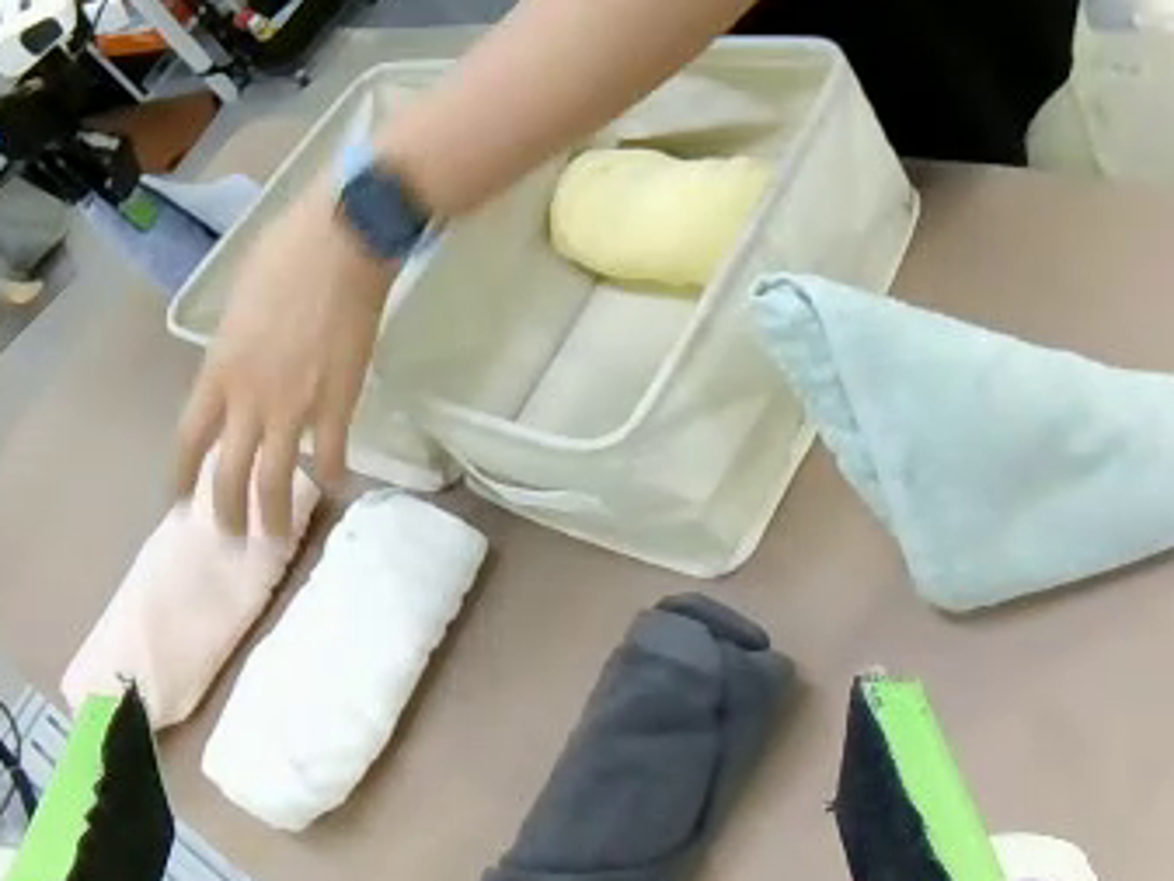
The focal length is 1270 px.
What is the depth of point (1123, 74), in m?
1.87
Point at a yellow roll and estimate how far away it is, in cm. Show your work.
Pixel: (639, 217)
Edge pixels: (653, 283), (662, 154)
Apparent size = √((662 − 653)² + (283 − 154)²) = 129 px
True size ≈ 8.2 cm
Depth = focal length × true size / apparent size = 1270 × 8.2 / 129 = 80.7 cm
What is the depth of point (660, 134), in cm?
83.2
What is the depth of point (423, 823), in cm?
68.5
